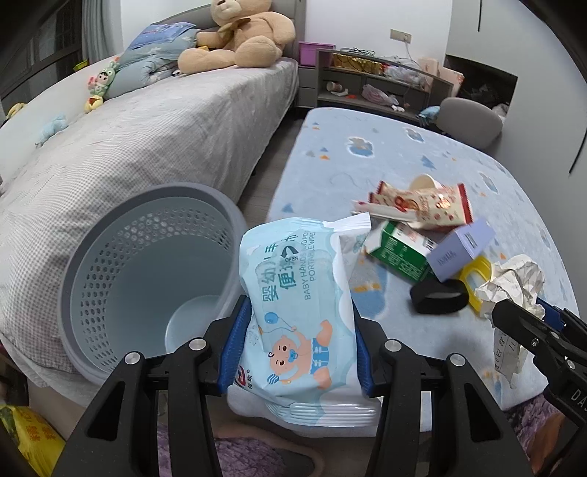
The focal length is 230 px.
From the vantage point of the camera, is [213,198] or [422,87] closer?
[213,198]

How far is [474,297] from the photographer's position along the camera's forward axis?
0.193 meters

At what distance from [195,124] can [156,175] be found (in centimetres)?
17.7

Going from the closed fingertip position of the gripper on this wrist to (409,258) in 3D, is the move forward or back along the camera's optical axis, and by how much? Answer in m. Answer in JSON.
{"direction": "forward", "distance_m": 0.079}

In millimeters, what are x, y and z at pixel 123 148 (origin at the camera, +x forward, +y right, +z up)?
(286, -307, 182)

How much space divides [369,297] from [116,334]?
346 millimetres

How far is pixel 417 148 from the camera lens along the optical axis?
423mm

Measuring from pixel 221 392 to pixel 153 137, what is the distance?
456 millimetres

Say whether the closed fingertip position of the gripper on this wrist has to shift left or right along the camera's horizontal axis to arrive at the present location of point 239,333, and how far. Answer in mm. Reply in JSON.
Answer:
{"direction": "left", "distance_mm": 23}

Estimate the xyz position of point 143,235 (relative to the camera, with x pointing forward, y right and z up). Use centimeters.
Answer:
(29.7, -23.7, 2.4)

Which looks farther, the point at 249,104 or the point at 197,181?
the point at 249,104

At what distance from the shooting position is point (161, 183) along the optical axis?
37.2 centimetres

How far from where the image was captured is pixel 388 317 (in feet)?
0.636

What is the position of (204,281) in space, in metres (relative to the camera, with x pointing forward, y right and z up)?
(0.403, -0.171, -0.059)

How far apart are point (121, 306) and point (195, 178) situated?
33.1 cm

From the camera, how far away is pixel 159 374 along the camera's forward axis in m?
0.060

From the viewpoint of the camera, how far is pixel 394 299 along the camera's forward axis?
206mm

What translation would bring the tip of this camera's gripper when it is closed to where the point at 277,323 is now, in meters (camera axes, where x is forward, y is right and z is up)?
(-0.036, -0.007, 0.003)

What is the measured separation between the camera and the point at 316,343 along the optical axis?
0.083 m

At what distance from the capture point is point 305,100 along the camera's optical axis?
133.5cm

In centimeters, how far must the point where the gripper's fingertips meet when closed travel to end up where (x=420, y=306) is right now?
13.2

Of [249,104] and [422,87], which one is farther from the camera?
[422,87]

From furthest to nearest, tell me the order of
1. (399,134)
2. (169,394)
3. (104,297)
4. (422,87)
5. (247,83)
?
(422,87) > (247,83) > (399,134) > (104,297) > (169,394)

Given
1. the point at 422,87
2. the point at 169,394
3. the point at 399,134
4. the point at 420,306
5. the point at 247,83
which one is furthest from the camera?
the point at 422,87

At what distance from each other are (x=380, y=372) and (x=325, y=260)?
5.0cm

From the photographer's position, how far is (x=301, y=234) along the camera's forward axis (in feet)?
0.354

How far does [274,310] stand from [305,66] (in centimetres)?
166.3
